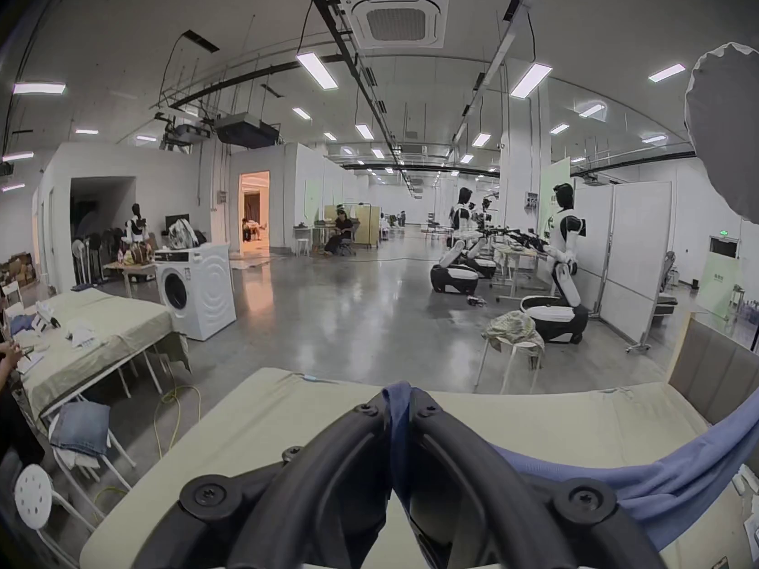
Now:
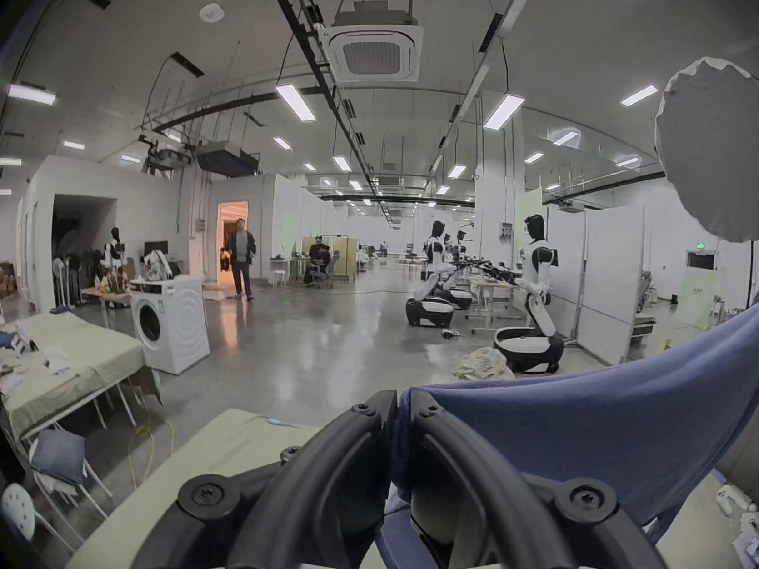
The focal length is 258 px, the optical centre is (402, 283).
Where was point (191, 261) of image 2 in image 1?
[213, 232]
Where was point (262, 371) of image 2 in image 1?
[289, 334]
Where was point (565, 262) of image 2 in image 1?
[591, 235]
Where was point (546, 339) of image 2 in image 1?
[570, 309]
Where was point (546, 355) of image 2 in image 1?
[571, 325]
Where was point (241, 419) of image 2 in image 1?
[276, 377]
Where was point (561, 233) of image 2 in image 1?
[587, 206]
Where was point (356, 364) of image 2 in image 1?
[383, 328]
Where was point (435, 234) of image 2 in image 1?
[462, 201]
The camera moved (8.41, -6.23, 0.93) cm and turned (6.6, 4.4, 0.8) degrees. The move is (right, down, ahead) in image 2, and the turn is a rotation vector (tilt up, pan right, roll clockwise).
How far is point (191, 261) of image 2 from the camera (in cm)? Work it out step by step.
Match in image 1: (213, 232)
Lens distortion: too large to triangulate
Estimated depth ≈ 544.5 cm
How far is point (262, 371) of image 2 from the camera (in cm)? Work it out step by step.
Match in image 1: (289, 334)
Lens distortion: too large to triangulate
Estimated depth ≈ 209.9 cm
